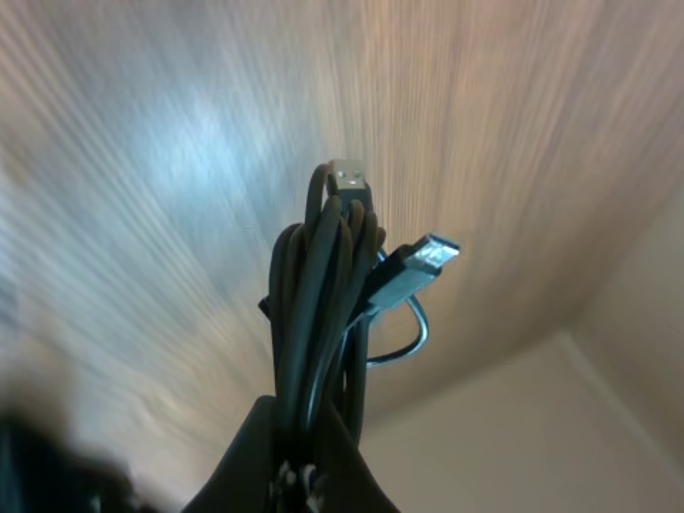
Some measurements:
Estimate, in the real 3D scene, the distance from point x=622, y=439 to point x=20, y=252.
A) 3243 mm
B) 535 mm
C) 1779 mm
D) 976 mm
D) 976 mm

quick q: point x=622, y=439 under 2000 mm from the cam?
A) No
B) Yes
B) Yes

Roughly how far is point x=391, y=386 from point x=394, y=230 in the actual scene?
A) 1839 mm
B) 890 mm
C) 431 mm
C) 431 mm

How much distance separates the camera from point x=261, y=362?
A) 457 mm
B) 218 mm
A) 457 mm

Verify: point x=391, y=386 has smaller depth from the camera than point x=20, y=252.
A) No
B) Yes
A) No

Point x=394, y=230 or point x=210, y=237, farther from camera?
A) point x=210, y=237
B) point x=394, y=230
B) point x=394, y=230

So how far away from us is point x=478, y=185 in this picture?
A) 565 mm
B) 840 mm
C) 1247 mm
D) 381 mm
D) 381 mm

